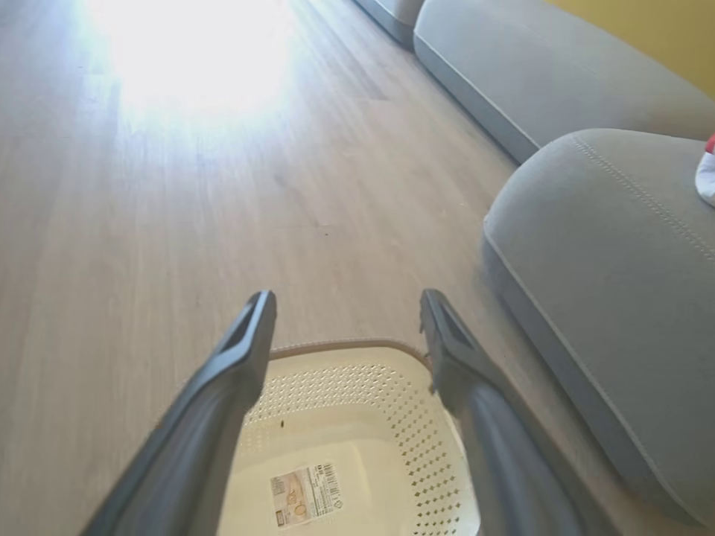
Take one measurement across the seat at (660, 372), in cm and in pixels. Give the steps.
Physical span ≈ 53.9 cm
Endpoints: (660, 135), (660, 505)
Span in the image = 505 - 135 = 370 px
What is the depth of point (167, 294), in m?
0.584
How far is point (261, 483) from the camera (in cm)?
43.8
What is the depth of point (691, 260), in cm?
42.2
